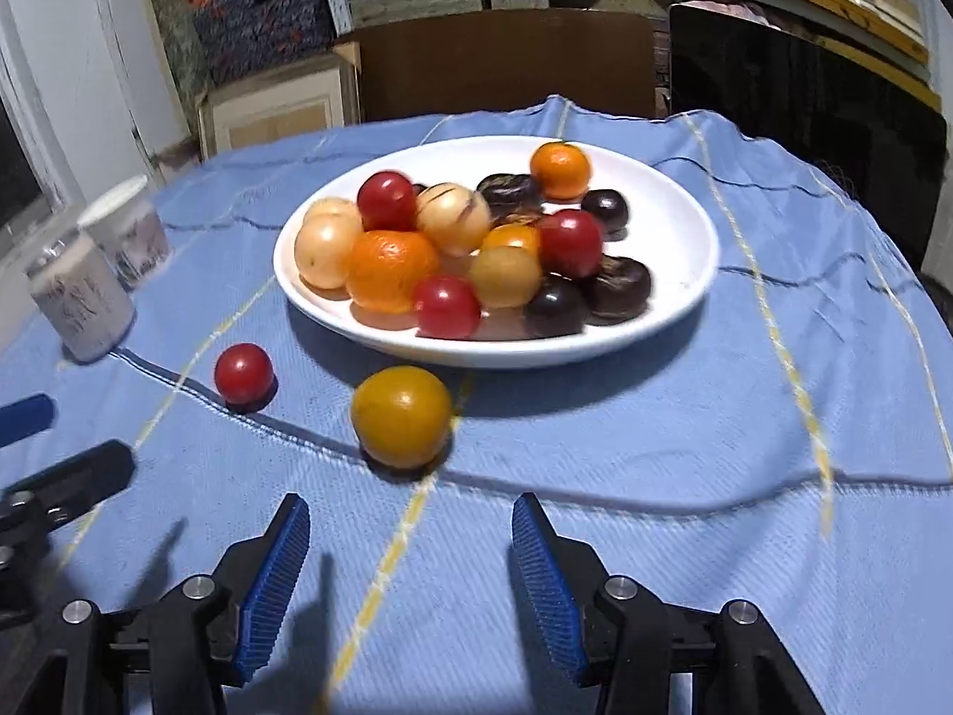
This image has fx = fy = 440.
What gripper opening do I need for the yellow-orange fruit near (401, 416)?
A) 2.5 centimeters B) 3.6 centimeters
B) 3.6 centimeters
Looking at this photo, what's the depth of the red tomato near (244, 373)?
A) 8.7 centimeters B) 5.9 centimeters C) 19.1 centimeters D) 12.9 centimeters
C) 19.1 centimeters
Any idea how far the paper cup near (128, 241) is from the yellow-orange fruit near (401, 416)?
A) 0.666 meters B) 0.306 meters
B) 0.306 meters
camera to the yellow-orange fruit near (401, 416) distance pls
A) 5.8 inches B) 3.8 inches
A) 5.8 inches
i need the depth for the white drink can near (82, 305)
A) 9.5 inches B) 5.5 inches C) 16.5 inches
A) 9.5 inches
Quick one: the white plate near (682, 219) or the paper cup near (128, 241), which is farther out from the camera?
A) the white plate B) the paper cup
B) the paper cup
